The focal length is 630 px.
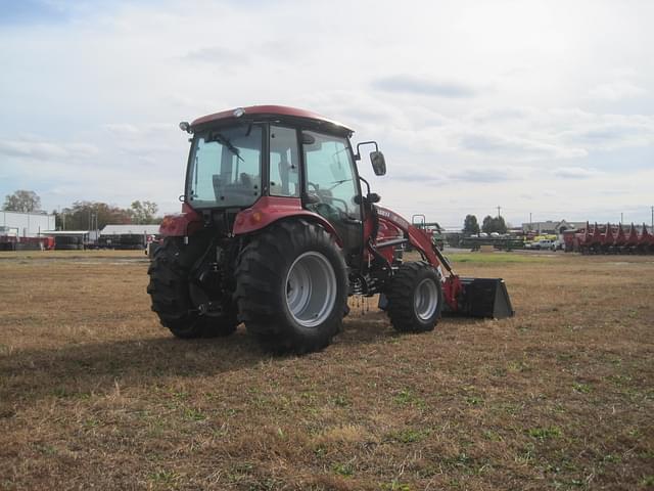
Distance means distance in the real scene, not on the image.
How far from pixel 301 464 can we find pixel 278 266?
293cm

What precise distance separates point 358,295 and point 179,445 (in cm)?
477

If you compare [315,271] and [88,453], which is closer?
[88,453]

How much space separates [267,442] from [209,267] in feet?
12.4

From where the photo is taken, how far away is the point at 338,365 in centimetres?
625

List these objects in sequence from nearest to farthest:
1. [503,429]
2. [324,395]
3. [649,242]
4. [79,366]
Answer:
[503,429]
[324,395]
[79,366]
[649,242]

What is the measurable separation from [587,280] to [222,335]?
515 inches

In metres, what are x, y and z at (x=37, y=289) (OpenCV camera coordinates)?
(-6.79, 1.04, 14.73)

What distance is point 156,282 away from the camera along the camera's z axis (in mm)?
7363

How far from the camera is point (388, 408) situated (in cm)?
474

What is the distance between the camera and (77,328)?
8.50 m

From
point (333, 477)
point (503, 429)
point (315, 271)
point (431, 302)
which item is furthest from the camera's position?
point (431, 302)

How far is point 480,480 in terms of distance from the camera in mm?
3434

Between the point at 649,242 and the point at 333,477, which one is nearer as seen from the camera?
the point at 333,477

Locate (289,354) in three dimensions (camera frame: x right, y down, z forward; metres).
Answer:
(-0.40, 1.16, 6.72)

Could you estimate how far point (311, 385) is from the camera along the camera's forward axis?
17.9 ft

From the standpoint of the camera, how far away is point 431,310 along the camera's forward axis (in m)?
8.91

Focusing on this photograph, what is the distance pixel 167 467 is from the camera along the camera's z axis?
356 centimetres

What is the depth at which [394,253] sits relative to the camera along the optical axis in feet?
31.1

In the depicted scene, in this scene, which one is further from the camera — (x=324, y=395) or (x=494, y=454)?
(x=324, y=395)

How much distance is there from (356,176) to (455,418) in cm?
437

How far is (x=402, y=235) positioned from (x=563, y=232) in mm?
54942

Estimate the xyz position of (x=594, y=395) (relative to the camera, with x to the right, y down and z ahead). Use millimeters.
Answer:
(2171, 1216, 5102)
